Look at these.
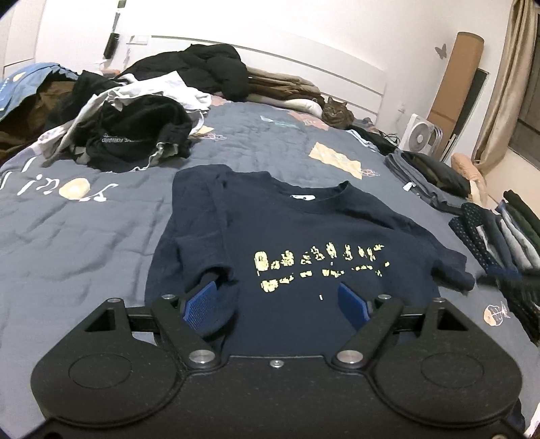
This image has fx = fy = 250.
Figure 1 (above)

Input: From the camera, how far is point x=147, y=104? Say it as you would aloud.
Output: Thirty-eight centimetres.
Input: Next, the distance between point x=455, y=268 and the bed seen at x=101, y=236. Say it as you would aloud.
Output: Sixty-three centimetres.
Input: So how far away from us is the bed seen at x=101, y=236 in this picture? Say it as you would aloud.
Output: Twenty-six centimetres.
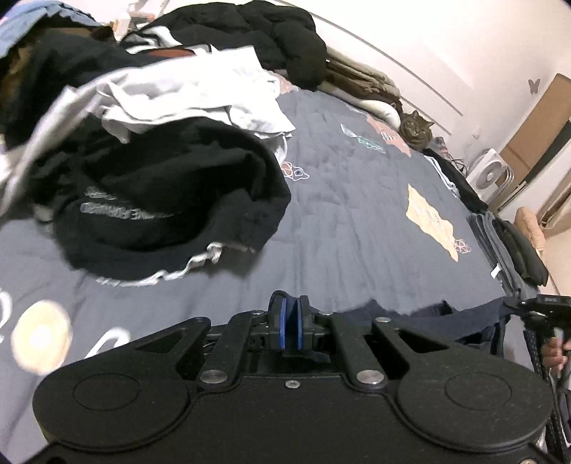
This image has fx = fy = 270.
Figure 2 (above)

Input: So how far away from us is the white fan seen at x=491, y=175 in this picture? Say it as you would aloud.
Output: One hundred thirty-nine centimetres.
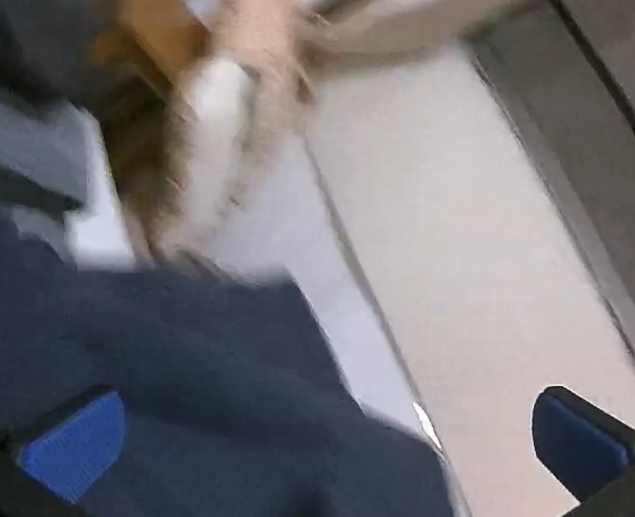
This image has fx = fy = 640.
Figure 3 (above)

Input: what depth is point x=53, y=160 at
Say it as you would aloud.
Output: Forty-one centimetres.
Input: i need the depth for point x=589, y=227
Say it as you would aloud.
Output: One hundred fifteen centimetres.
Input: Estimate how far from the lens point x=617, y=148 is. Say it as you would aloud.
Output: One hundred eighteen centimetres.
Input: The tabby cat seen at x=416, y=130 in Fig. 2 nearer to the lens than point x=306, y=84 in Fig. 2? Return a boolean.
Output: False
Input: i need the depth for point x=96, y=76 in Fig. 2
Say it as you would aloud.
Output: Fifteen centimetres.
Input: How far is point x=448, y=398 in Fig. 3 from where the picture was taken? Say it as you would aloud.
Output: One hundred fifteen centimetres.
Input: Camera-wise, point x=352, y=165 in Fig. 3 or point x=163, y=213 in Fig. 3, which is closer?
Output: Point x=163, y=213 in Fig. 3.
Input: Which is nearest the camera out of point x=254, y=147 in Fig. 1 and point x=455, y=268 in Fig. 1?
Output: Point x=455, y=268 in Fig. 1.
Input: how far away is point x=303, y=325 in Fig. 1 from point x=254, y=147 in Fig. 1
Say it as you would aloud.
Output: Fifty-three centimetres.
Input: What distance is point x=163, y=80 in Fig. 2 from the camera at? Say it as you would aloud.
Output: Eighteen centimetres.
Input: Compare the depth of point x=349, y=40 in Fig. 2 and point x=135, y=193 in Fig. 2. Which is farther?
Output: Point x=349, y=40 in Fig. 2.
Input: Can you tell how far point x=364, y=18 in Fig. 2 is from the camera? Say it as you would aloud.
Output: Ninety-five centimetres.
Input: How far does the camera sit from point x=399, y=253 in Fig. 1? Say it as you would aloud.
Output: Forty-one centimetres.
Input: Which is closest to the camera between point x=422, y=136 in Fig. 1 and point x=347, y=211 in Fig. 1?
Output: Point x=347, y=211 in Fig. 1.
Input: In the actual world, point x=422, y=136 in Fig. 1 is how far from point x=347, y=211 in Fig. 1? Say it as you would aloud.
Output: One hundred sixty-four centimetres.
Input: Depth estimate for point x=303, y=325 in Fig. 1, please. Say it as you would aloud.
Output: Twenty-six centimetres.
